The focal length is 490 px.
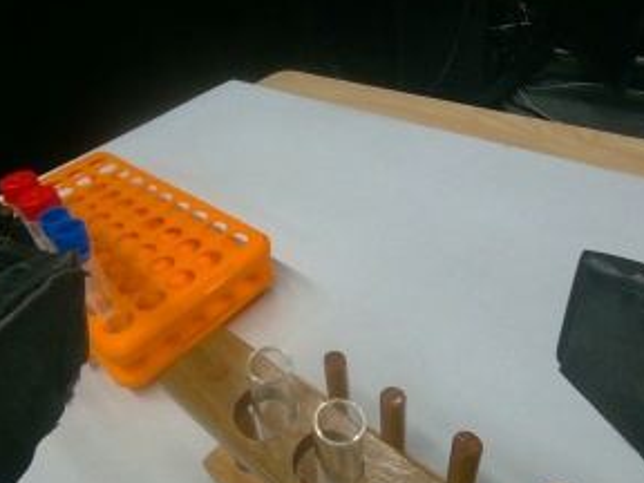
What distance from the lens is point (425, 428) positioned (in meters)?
0.253

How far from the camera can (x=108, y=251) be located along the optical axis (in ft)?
1.060

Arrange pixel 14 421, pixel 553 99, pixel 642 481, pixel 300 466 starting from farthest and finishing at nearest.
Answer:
pixel 553 99
pixel 642 481
pixel 300 466
pixel 14 421

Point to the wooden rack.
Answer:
(247, 399)

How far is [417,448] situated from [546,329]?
0.355ft

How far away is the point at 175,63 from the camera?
46.42 inches

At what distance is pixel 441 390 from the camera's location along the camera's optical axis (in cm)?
26.9

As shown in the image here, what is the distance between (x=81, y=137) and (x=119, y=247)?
804 mm

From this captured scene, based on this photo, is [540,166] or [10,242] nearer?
[10,242]

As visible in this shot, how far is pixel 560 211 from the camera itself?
37.4 centimetres

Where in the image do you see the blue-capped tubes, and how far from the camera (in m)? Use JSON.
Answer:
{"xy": [68, 235], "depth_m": 0.217}

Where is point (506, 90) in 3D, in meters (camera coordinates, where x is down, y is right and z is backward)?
(-0.541, 0.654, -1.813)

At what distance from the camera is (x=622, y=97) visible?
5.805ft

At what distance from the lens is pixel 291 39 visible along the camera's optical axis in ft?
5.248

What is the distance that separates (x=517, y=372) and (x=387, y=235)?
5.41 inches

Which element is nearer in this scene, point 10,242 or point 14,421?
point 14,421

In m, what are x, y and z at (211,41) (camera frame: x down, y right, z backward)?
(-0.536, -0.298, -1.273)

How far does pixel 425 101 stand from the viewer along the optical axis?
0.584m
